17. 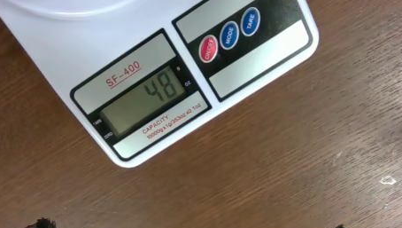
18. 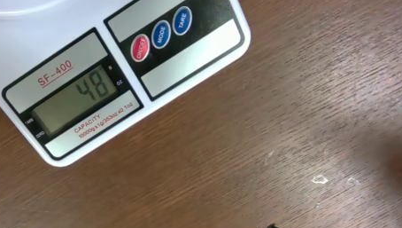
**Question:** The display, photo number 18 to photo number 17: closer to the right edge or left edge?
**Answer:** Right edge

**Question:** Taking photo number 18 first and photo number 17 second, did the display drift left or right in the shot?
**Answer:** Right

